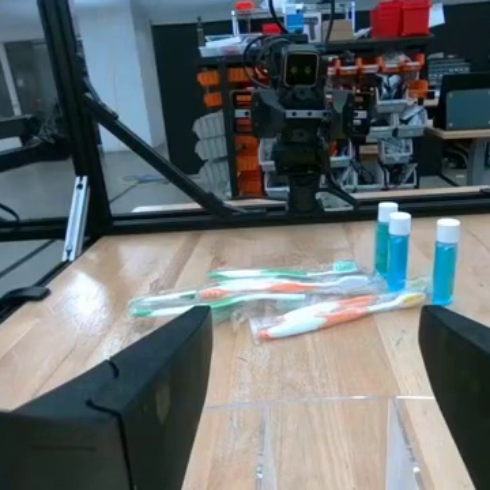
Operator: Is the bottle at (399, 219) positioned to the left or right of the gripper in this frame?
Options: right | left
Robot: right
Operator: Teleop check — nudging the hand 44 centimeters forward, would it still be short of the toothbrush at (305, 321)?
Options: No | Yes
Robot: No
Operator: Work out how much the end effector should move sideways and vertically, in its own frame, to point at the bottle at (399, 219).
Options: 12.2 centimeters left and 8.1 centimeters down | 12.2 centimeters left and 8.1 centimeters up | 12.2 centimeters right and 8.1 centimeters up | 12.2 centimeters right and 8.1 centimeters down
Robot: 12.2 centimeters right and 8.1 centimeters down
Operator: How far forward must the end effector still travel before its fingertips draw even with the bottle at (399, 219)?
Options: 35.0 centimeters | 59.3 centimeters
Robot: 35.0 centimeters
